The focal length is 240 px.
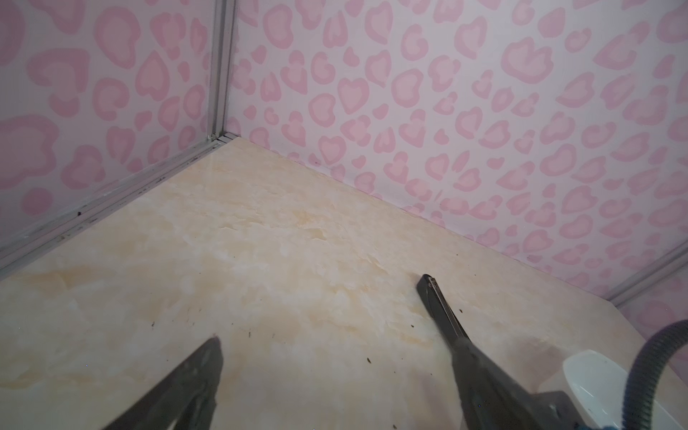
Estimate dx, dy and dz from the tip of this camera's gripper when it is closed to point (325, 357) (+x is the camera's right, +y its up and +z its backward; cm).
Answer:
(-1.0, -10.6, -18.8)

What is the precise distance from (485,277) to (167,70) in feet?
2.453

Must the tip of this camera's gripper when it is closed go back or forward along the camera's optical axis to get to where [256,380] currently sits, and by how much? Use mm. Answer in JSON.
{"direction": "forward", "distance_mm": 147}

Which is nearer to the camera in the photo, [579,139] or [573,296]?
[579,139]

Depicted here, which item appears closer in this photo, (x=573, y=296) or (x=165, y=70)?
(x=165, y=70)

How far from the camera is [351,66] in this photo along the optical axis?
1.741ft

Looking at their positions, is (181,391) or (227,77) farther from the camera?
(227,77)

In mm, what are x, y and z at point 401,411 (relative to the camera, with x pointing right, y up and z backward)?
(75, -206, -268)

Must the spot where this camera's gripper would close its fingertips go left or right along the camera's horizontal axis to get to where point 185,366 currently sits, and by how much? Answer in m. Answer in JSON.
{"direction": "left", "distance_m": 0.047}

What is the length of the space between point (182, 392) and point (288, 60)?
1.988ft

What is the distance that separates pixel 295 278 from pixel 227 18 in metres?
0.518

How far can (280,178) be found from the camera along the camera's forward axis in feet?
1.748

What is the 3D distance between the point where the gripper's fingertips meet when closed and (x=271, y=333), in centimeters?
21.5

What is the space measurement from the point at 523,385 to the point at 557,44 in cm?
57.3

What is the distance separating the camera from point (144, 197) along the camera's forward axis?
1.178 feet

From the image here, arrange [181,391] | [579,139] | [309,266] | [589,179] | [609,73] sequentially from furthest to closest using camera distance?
[589,179] → [579,139] → [609,73] → [309,266] → [181,391]

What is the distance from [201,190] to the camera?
1.359 ft

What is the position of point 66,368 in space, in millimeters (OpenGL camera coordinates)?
(-223, -120, -199)

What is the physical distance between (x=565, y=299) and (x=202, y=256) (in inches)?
31.78

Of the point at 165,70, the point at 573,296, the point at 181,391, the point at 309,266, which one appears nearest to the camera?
the point at 181,391

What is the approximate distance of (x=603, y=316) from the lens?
1.963 feet

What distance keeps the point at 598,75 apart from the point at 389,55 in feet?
1.350

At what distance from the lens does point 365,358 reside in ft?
0.980

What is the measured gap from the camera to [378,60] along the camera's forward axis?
20.38 inches

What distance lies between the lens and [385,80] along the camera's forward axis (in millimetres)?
533

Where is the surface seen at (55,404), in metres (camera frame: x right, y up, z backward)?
(-0.213, -0.136, -0.183)

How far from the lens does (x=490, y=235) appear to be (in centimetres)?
67.5
